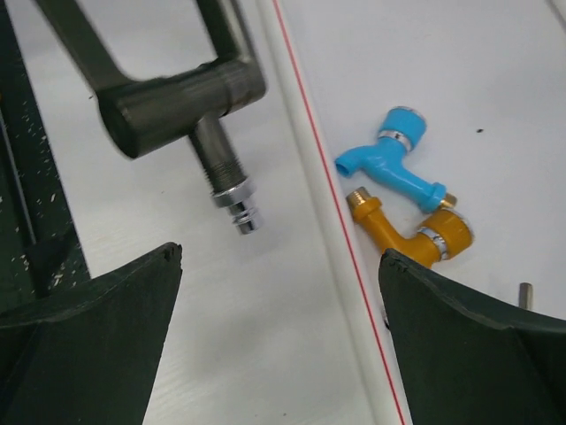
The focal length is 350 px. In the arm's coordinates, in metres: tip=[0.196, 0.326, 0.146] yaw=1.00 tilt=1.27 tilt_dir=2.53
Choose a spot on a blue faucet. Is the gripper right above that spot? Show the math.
Blue faucet: at (403, 127)
Going straight down, the gripper lands at: (258, 300)
Error right in the image ~ 0.120 m
Error up in the image ~ 0.146 m
Image right, in the arm's axes = (cos(yaw), sin(yaw)) = (cos(1.00), sin(1.00)) = (0.540, 0.841)
Image up, in the arm's axes = (-sin(yaw), cos(yaw)) = (-0.841, 0.540)
Move = error right * image right + error up * image up = 0.120 * (0.540, 0.841) + 0.146 * (-0.841, 0.540) = (-0.058, 0.180) m
New position = tip + move = (0.196, 0.326) + (-0.058, 0.180) = (0.138, 0.506) m
Distance to move = sqrt((-0.058)**2 + 0.180**2) = 0.189 m
Lined up (within 0.02 m)? 0.189 >= 0.02, so no
